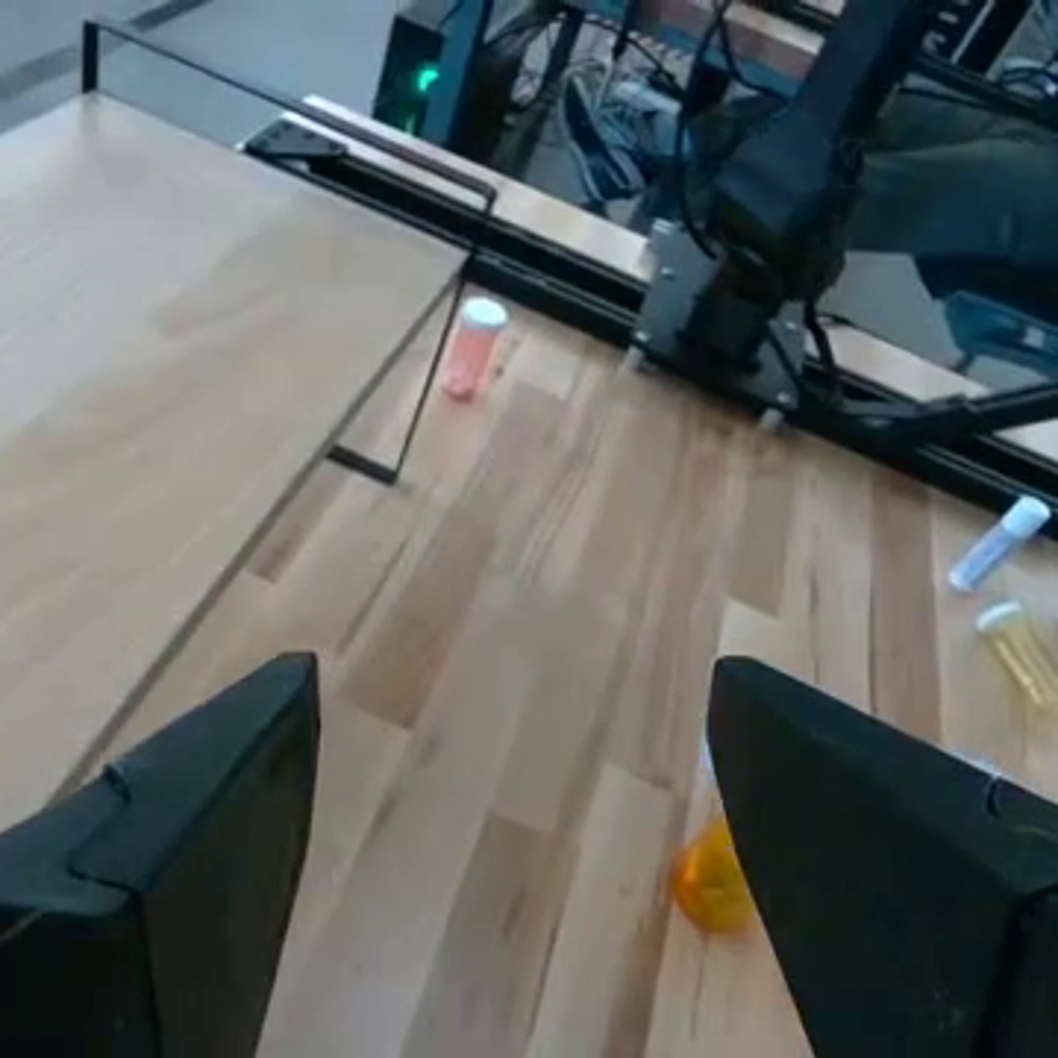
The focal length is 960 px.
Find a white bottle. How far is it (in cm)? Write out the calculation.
Pixel: (1024, 518)
Opposite edges: (955, 588), (1043, 501)
Size in pixels = √((1043 − 955)² + (588 − 501)²) = 124 px
Actual size ≈ 7.6 cm
Distance from the camera = focal length × actual size / size in pixels = 960 × 7.6 / 124 = 58.8 cm
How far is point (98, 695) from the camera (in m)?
0.24
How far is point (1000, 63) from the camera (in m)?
1.68
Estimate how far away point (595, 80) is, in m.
2.33
